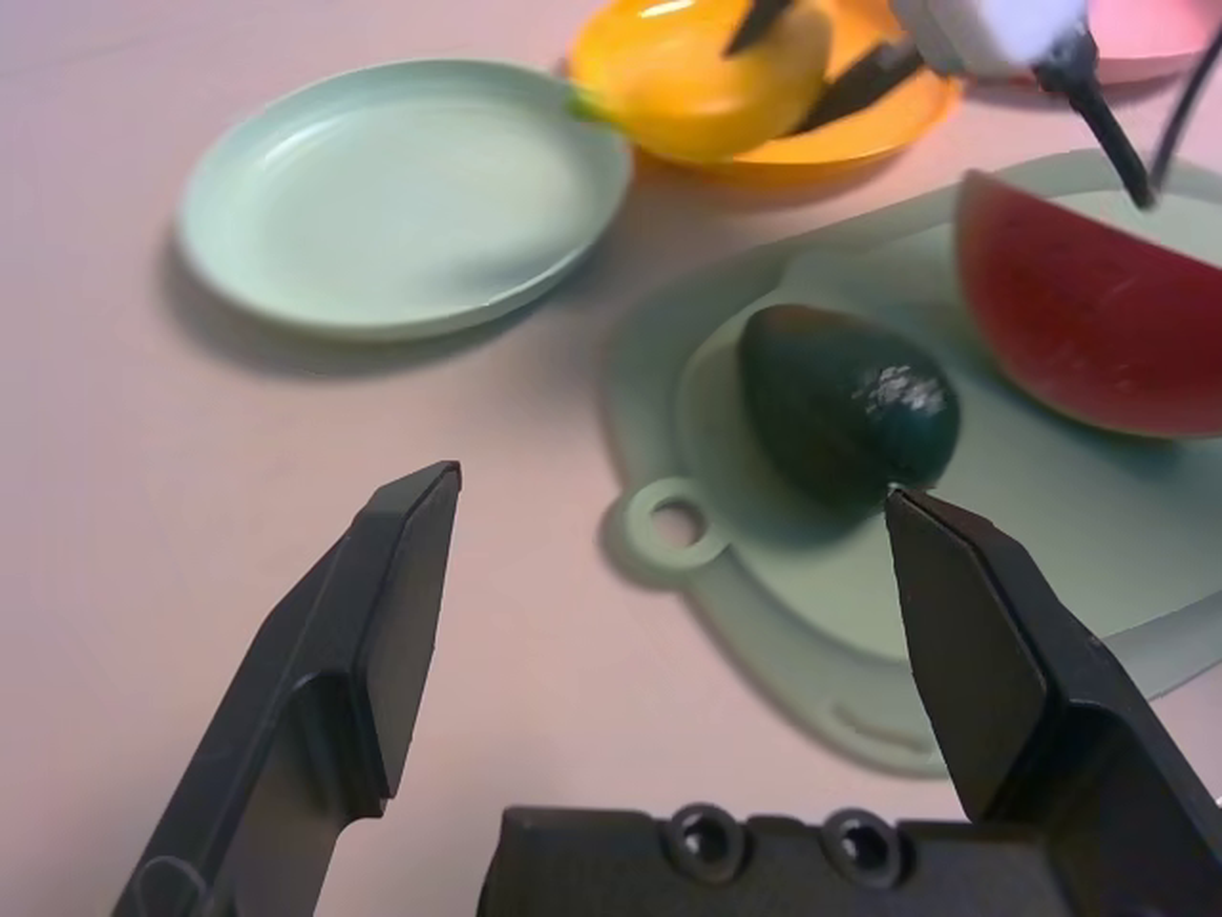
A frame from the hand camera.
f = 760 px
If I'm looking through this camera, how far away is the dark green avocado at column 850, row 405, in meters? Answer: 0.215 m.
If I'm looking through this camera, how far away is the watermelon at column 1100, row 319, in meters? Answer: 0.220 m.
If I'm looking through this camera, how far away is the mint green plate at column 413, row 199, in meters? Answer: 0.373 m.
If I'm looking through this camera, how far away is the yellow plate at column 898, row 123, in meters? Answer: 0.365 m.
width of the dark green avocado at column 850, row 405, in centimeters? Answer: 6.8 cm.
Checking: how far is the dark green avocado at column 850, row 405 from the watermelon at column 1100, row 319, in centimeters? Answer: 8.0 cm.
